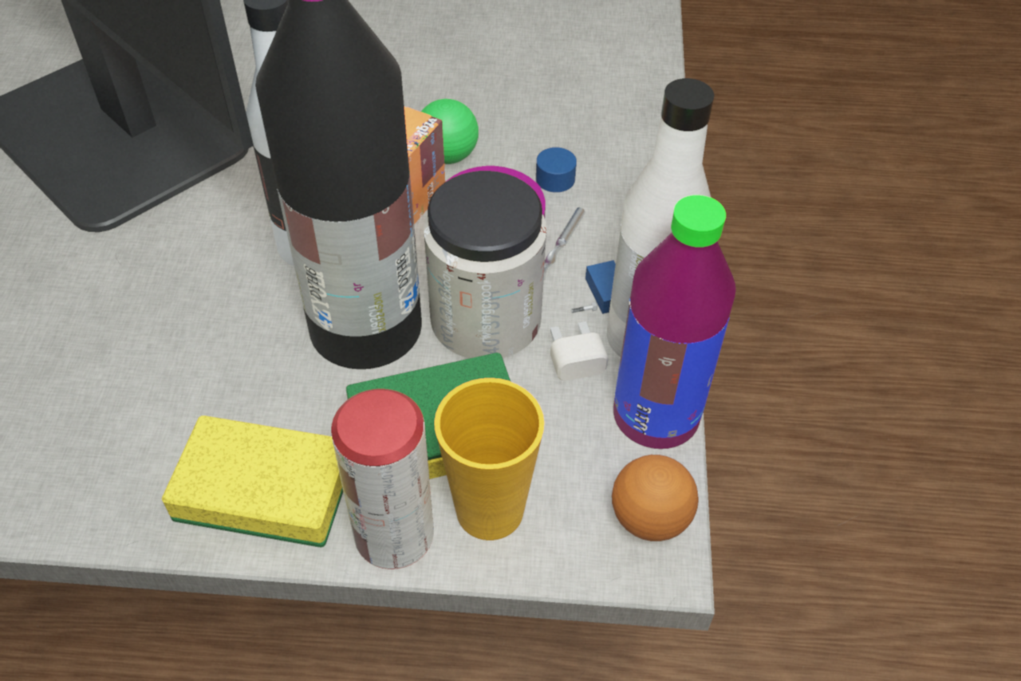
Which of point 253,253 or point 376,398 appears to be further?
point 253,253

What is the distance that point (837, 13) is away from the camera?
218.4 cm

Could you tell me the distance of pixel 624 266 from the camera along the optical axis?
0.720 metres

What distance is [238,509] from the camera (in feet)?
2.191

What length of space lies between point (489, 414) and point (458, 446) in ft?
0.100

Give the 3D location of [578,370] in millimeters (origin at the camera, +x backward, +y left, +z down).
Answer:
(-764, -51, 22)

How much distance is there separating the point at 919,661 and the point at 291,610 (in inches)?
31.40

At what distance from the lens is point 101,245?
855mm

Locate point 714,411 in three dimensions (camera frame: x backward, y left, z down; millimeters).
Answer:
(-1531, -303, 106)

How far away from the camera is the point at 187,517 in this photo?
68.3cm

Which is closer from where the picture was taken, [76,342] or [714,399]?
[76,342]

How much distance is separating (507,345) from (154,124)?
412mm

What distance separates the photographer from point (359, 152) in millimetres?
618

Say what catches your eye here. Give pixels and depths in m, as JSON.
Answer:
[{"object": "can", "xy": [384, 476], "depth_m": 0.581}, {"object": "cylinder", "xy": [556, 169], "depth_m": 0.887}]

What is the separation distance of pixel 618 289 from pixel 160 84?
0.513m

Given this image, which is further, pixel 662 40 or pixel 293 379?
pixel 662 40

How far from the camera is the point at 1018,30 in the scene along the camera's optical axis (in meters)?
2.155

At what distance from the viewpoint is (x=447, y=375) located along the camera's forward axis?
735 mm
